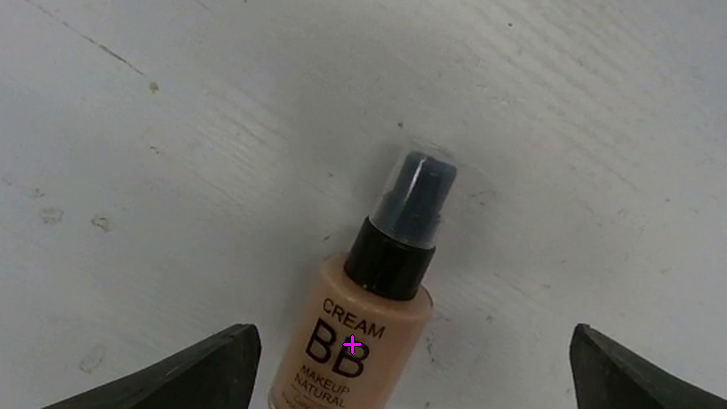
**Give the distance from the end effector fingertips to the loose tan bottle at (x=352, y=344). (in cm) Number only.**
1.9

